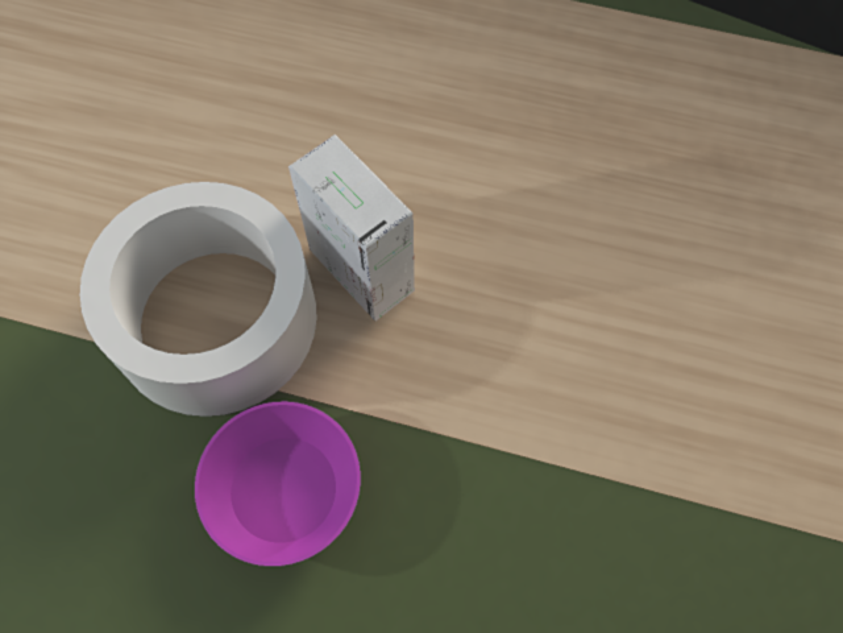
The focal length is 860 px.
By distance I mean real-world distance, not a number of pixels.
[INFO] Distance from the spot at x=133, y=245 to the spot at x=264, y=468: 123 millimeters
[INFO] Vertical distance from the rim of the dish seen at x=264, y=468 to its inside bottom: 17 millimeters
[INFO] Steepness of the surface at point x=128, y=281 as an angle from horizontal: 90°
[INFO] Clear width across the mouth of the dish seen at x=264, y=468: 71 millimeters
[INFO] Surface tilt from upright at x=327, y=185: 90°
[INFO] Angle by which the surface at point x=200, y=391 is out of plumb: 0°
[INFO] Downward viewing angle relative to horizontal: 66°
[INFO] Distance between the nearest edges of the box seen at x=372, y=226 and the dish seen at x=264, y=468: 58 millimeters
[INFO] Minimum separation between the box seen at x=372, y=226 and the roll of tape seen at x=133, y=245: 9 millimeters
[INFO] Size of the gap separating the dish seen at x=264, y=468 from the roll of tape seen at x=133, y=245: 8 millimeters
